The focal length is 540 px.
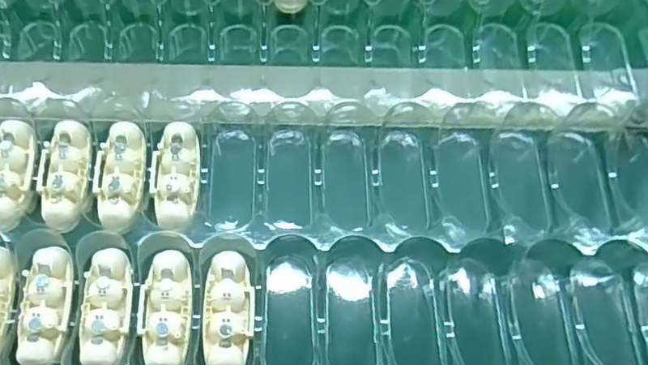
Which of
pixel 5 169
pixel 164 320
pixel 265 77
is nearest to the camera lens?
pixel 164 320

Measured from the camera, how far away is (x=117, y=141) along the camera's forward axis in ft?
0.940

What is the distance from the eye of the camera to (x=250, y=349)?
0.849 ft

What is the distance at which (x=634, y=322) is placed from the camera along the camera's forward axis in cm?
29.3

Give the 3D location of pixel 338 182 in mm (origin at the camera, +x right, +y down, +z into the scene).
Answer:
(6, 1, 338)

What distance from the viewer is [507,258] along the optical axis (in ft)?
0.972

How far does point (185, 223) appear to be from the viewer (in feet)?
0.911

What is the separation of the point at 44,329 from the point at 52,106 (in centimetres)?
13.3

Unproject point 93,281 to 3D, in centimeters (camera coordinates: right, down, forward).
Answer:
(-11.7, 5.0, 25.5)

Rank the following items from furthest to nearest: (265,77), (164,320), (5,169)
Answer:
(265,77)
(5,169)
(164,320)

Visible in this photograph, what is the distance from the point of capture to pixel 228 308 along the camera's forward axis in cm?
26.1

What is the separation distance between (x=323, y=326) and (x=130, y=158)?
0.137 m

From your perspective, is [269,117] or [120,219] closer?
[120,219]

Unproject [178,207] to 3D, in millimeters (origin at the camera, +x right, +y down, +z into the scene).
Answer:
(-78, 13, 277)

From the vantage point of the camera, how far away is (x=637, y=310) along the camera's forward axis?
29.6cm

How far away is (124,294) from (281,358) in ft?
0.284

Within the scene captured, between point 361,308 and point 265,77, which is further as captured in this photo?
point 265,77

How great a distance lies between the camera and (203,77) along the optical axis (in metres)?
0.329

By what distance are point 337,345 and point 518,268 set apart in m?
0.101

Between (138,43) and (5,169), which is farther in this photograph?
(138,43)

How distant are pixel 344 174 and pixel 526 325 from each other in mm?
127

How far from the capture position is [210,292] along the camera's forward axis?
0.266 metres

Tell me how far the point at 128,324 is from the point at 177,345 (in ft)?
0.091
